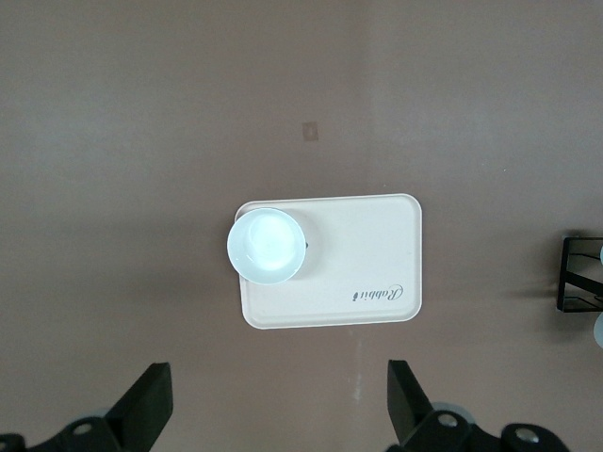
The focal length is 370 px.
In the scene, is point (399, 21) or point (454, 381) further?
point (454, 381)

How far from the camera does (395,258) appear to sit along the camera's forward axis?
61.5cm

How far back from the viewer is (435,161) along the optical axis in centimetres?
59.2

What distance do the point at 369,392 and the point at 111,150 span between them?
0.605 meters

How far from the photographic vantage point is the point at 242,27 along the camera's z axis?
0.555 metres

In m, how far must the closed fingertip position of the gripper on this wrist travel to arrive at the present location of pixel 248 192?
0.457

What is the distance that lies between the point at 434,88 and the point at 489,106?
0.309 feet

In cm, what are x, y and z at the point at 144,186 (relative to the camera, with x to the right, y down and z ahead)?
(-26.0, -7.0, 59.3)

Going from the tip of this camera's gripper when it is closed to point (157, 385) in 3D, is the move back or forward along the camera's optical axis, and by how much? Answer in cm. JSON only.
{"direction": "back", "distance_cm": 2.8}

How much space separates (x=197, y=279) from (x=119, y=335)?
0.574ft

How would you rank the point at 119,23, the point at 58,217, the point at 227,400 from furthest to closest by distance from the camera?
1. the point at 227,400
2. the point at 58,217
3. the point at 119,23

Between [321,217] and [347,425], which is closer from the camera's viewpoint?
[321,217]

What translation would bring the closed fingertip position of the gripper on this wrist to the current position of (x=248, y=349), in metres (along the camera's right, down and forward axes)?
(-0.088, 0.148, 0.477)

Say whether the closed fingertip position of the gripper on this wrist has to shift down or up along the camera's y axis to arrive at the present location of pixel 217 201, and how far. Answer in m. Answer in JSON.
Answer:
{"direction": "up", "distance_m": 0.108}

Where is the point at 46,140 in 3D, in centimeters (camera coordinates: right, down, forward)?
(-41.2, -14.3, 57.9)

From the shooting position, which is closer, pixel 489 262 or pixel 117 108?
pixel 117 108

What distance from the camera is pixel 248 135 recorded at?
1.908ft

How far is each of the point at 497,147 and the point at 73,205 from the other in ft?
2.297

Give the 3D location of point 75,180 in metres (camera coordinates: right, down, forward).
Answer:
(-0.372, -0.081, 0.589)

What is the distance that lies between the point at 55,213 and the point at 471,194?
2.261ft

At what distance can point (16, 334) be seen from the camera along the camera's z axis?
0.630m

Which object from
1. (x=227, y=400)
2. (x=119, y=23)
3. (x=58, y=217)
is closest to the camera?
(x=119, y=23)

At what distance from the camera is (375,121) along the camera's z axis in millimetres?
580

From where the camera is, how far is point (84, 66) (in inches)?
22.09

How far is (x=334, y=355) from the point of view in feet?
2.115

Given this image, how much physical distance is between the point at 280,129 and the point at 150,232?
0.273 meters

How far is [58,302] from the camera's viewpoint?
62.2 centimetres
